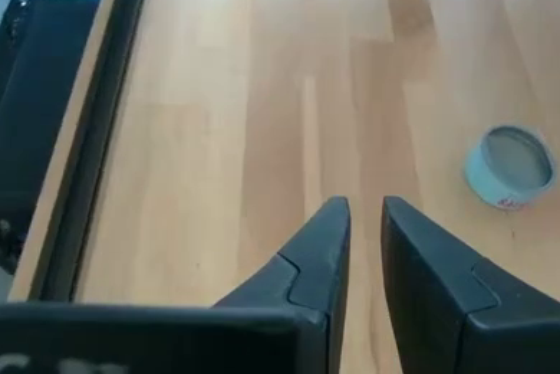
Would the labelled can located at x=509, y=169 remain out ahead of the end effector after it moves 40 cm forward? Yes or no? No.
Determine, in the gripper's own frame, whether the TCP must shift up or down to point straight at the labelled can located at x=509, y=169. In the gripper's frame, pointing straight at the labelled can located at x=509, y=169 requires the gripper to move down.
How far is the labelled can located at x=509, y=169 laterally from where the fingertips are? Centering the tool tip on the labelled can located at x=509, y=169 calls for a sideways translation of 5.6 in right.
